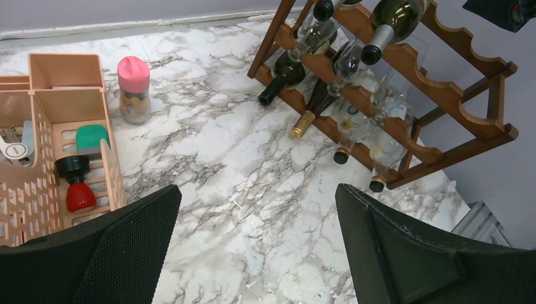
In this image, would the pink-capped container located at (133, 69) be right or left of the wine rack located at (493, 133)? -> Left
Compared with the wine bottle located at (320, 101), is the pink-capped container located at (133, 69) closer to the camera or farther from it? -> Closer
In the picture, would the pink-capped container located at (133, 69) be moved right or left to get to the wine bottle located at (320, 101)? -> Right
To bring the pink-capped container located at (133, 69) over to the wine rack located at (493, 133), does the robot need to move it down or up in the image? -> Down
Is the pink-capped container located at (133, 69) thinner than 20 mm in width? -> No
